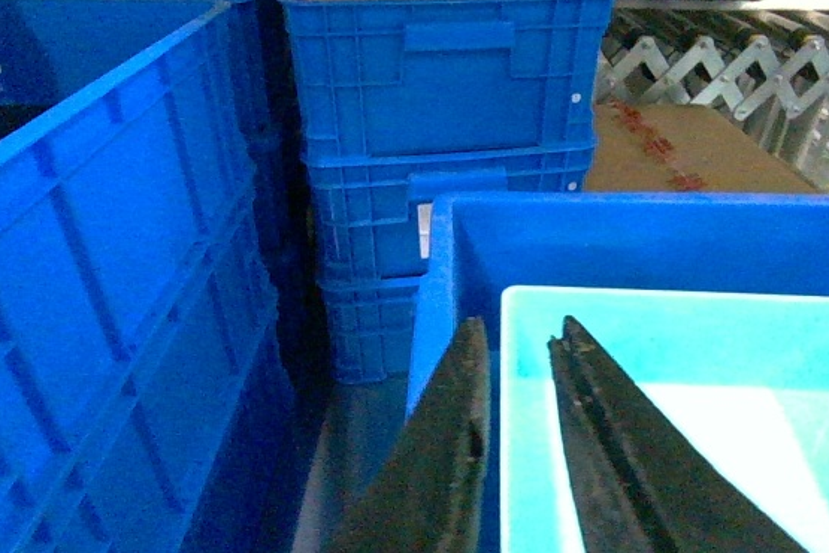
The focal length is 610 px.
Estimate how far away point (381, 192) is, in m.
0.63
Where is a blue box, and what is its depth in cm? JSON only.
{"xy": [435, 75], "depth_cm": 58.3}
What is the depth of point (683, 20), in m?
1.18
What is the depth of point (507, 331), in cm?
45.8
